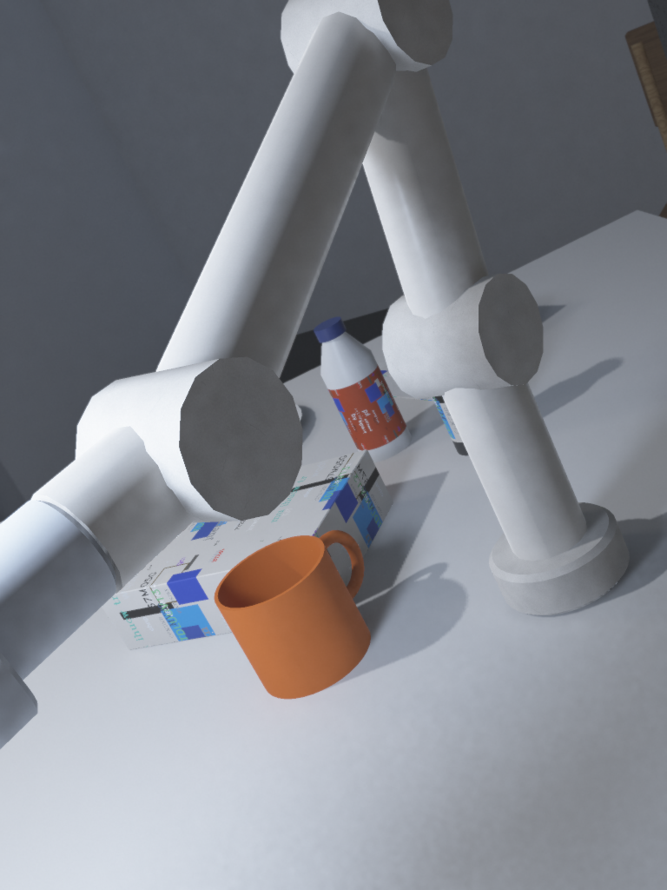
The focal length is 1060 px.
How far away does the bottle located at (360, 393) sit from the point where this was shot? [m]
1.058 metres
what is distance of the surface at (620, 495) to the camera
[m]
0.818 metres
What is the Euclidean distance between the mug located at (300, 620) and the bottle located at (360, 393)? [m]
0.361 metres
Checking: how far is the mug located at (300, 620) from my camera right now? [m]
0.745 metres
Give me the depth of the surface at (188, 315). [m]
0.499 metres
